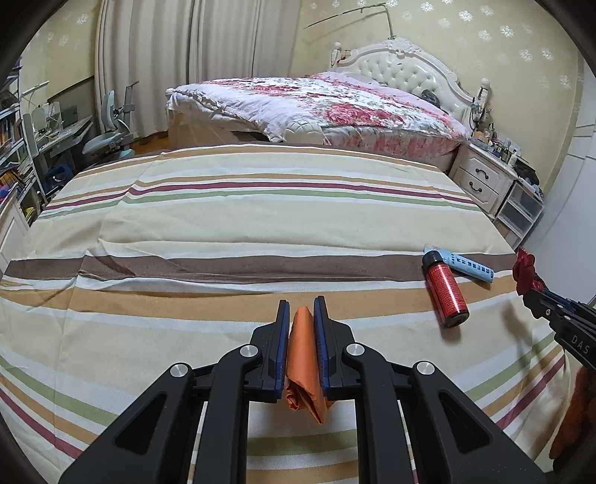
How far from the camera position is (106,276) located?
0.146 metres

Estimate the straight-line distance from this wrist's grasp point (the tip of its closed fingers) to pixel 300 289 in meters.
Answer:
0.037

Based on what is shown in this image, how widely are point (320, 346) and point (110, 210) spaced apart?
27.9 cm

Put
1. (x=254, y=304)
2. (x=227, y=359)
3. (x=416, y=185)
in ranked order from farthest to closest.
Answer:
(x=416, y=185)
(x=254, y=304)
(x=227, y=359)

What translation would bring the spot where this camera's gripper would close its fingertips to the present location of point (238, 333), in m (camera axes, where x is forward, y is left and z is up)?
(0.007, 0.040, -0.019)

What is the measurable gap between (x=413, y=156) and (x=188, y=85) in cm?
155.5

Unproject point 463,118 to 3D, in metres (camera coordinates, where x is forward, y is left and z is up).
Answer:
(1.415, -1.472, 1.193)

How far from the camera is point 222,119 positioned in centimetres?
65.6

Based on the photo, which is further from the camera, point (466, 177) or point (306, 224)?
point (466, 177)

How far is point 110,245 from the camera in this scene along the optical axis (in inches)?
6.62

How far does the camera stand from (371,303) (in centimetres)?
16.4

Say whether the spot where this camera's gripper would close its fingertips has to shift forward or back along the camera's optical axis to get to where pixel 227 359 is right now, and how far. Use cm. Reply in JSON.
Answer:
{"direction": "back", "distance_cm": 6.1}

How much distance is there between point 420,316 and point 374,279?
50 millimetres

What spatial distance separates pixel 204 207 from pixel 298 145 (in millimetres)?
218

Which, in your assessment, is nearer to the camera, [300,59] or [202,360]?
[202,360]

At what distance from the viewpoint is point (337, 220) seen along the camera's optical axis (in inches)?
8.99

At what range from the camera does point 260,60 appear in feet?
6.955

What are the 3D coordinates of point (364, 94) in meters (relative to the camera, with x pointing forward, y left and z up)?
(1.341, -0.460, 1.139)

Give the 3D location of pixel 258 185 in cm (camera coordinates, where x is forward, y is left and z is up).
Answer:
(26.0, 5.1, 7.6)

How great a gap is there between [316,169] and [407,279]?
19.7 cm

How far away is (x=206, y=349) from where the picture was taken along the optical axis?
0.412 feet

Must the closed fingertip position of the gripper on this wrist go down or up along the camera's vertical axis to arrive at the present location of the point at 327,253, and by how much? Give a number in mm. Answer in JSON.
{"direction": "up", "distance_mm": 32}

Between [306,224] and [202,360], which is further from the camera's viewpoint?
[306,224]

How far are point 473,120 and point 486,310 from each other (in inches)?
85.37

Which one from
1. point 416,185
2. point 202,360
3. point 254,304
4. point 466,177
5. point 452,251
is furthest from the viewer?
point 466,177

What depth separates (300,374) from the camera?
0.079 m

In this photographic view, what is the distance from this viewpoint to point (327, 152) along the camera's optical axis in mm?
357
